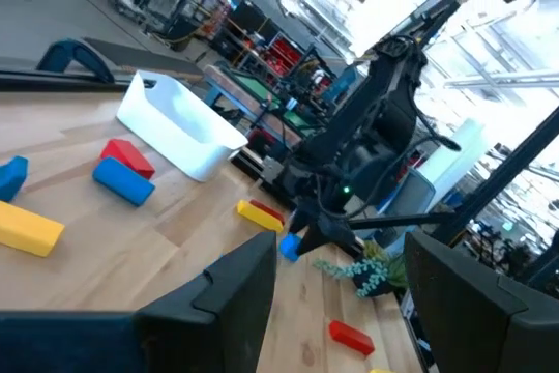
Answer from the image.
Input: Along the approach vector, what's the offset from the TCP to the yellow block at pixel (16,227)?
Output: The yellow block at pixel (16,227): 0.134 metres.
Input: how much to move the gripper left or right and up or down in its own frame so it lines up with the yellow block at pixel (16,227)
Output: Shift 0.243 metres to the left and 0.060 metres down.
